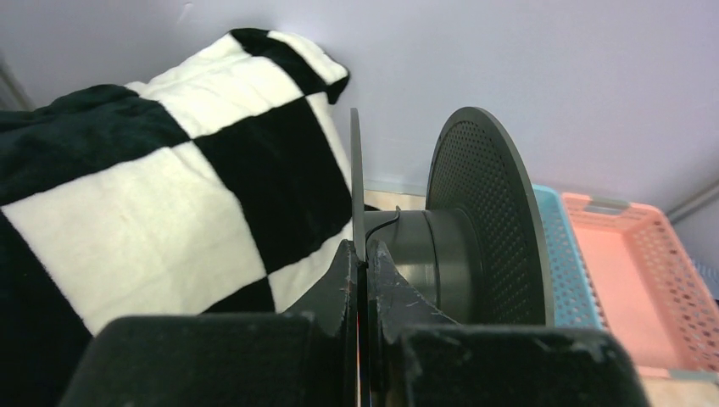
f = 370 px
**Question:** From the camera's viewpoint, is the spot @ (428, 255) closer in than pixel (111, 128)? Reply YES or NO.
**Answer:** YES

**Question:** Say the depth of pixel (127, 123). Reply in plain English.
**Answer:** Roughly 33.6 centimetres.

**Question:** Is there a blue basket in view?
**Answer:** Yes, a light blue basket is partly visible behind the dark round object.

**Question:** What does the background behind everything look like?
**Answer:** It is a plain, pale wall with a slight lavender tint.

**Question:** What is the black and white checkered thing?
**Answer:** It is a soft, plush piece of fabric that looks like a blanket or a cushion cover.

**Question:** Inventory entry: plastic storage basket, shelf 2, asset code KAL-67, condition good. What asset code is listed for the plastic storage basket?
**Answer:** KAL-67

